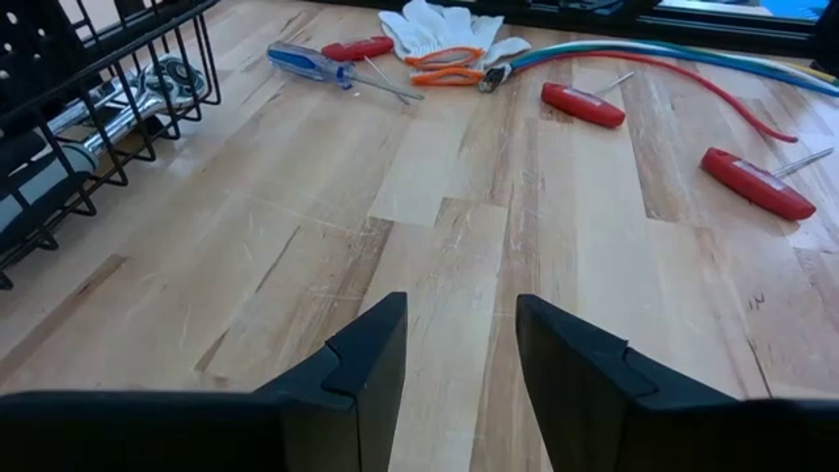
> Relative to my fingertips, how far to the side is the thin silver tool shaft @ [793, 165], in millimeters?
287 millimeters right
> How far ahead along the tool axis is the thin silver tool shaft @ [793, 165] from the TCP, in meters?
roughly 0.24 meters
